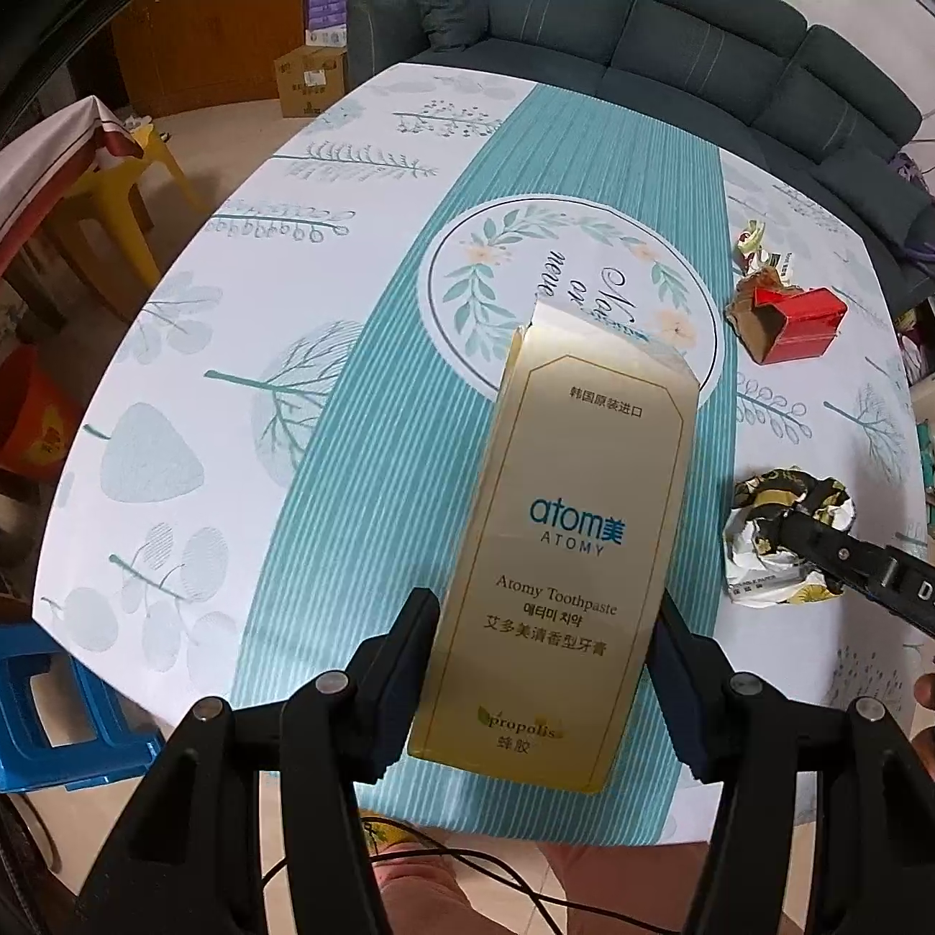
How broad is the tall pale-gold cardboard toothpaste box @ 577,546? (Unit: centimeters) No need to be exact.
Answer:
Around 5 cm, I'd say.
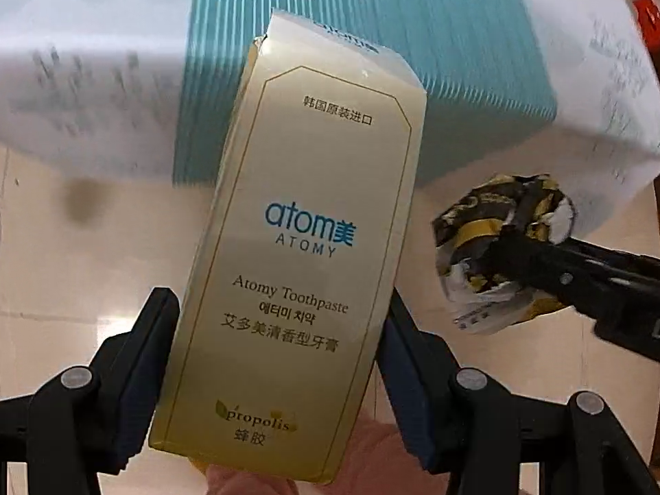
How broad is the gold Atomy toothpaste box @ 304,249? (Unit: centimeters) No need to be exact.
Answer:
Around 5 cm, I'd say.
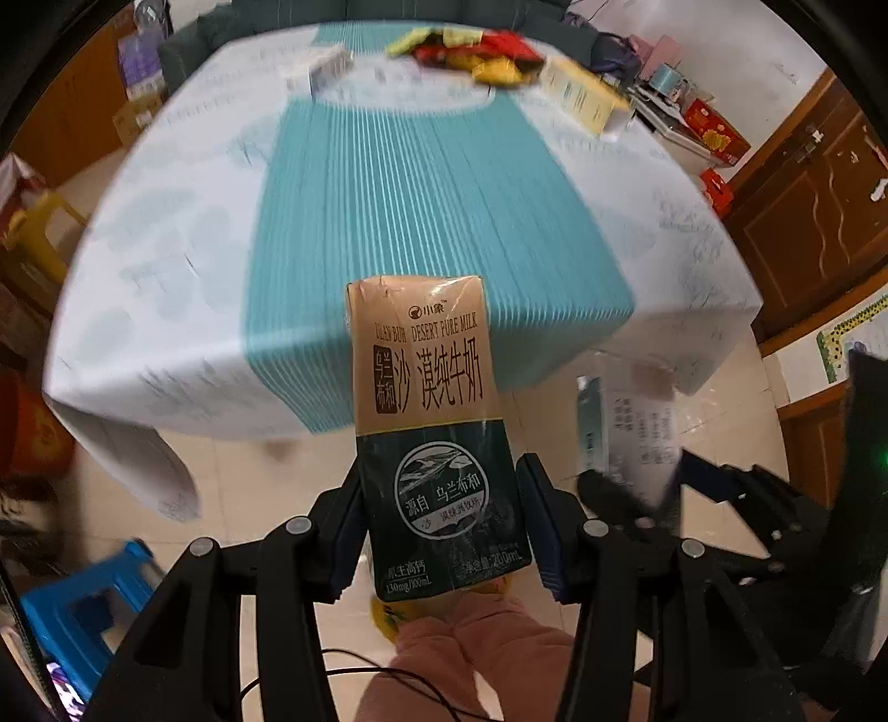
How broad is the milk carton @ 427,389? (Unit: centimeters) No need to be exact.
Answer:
Around 4 cm, I'd say.
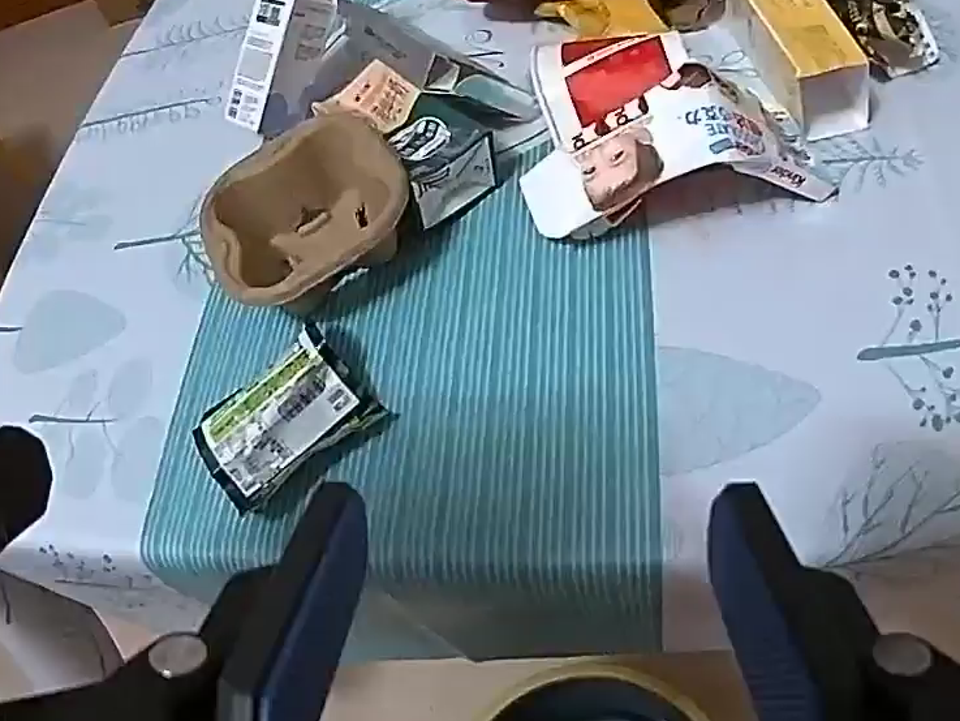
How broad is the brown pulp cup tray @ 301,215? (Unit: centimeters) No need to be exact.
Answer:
Around 10 cm, I'd say.
